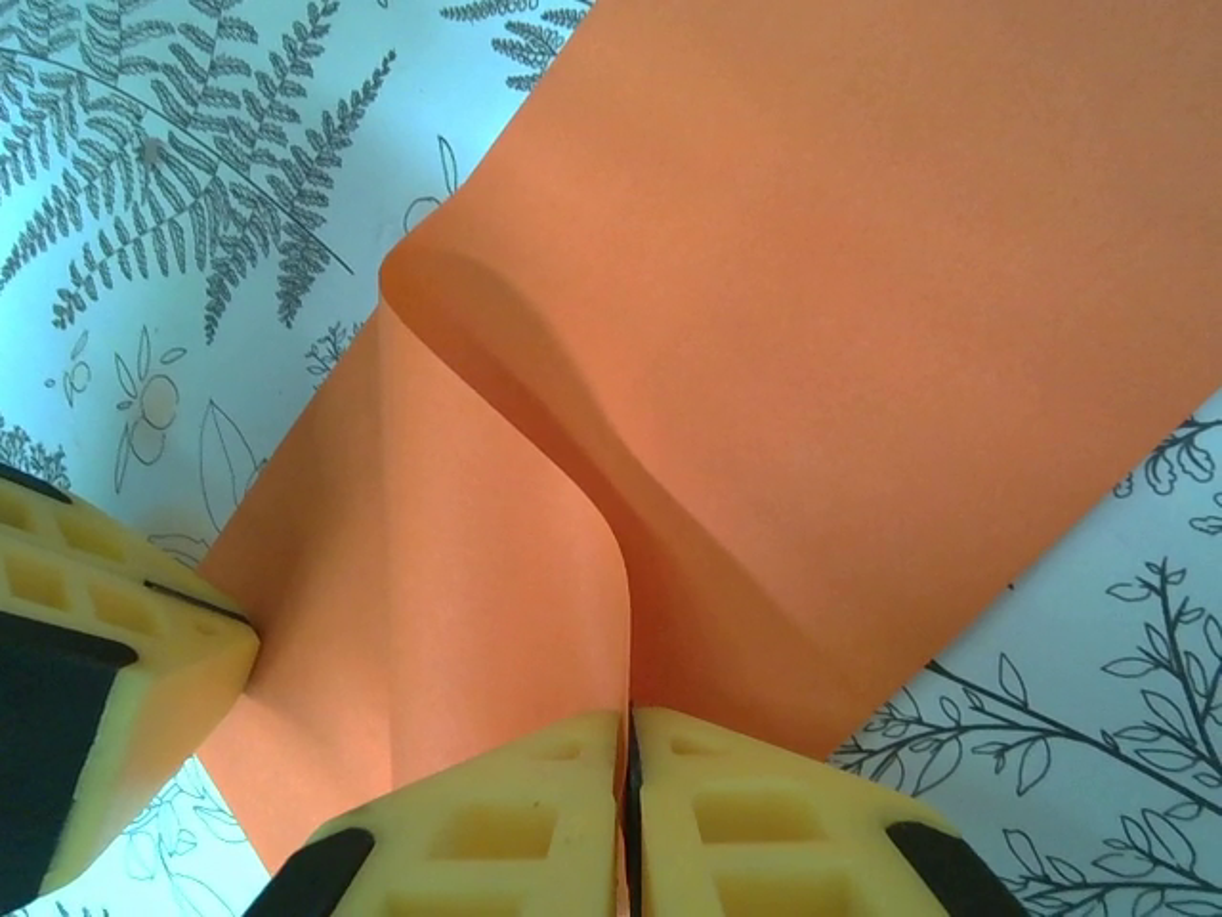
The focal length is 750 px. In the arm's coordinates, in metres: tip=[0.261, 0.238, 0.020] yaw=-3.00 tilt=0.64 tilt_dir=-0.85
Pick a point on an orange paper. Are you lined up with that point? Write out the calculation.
Orange paper: pixel (808, 304)
Going straight down, the gripper lands at: (650, 723)
Error right in the image: about 0.023 m
Error up in the image: about 0.054 m
Image right, in the arm's axes = (cos(yaw), sin(yaw)) = (cos(-3.00), sin(-3.00)) = (-0.990, -0.141)
Image up, in the arm's axes = (-sin(yaw), cos(yaw)) = (0.141, -0.990)
Move = error right * image right + error up * image up = 0.023 * (-0.990, -0.141) + 0.054 * (0.141, -0.990) = (-0.015, -0.057) m
New position = tip + move = (0.261, 0.238) + (-0.015, -0.057) = (0.246, 0.181) m
Length of the move = sqrt((-0.015)^2 + (-0.057)^2) = 0.059 m
Lined up (within 0.02 m)? 0.059 >= 0.02, so no
